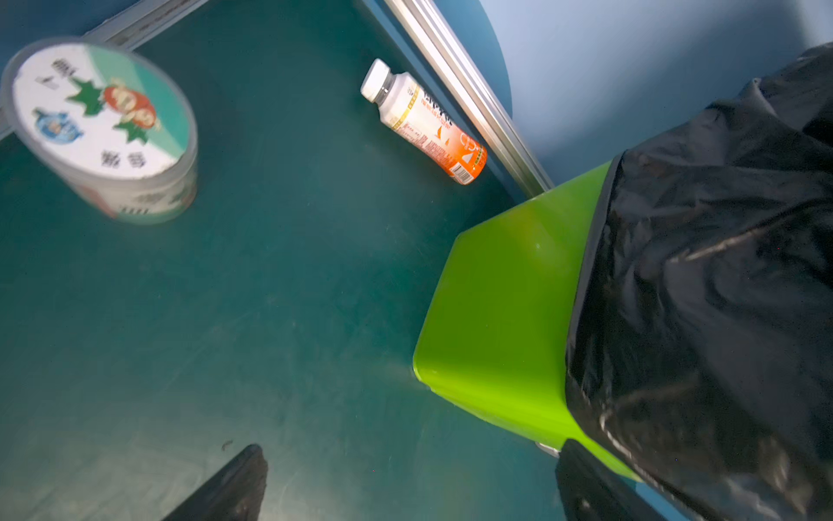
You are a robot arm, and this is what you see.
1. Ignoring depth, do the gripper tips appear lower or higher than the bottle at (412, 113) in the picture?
Lower
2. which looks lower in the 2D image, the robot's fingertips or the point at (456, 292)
The robot's fingertips
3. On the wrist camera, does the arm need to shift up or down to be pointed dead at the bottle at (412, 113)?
Up
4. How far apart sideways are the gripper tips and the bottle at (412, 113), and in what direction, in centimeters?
Right 0.7cm
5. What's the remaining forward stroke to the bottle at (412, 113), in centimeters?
~34.7cm
